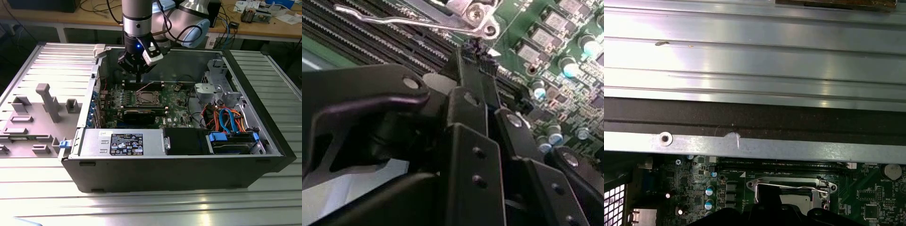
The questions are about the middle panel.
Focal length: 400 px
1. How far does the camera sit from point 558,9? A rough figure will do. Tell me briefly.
193 millimetres, roughly.
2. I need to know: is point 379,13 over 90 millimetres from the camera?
Yes.
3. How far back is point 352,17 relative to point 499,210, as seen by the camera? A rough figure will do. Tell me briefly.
My estimate is 116 millimetres.
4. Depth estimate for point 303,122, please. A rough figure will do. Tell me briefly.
Looks like 79 millimetres.
